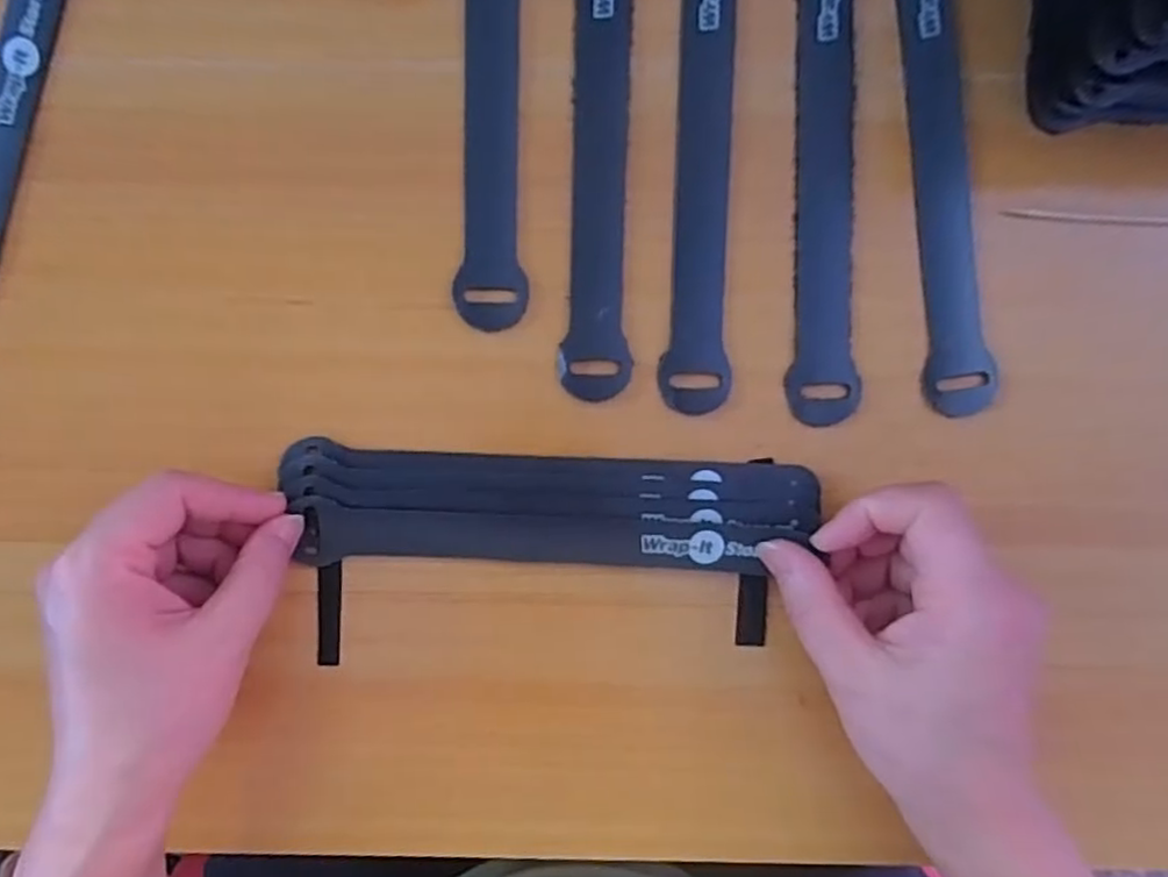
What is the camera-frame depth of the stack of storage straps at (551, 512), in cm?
29.6
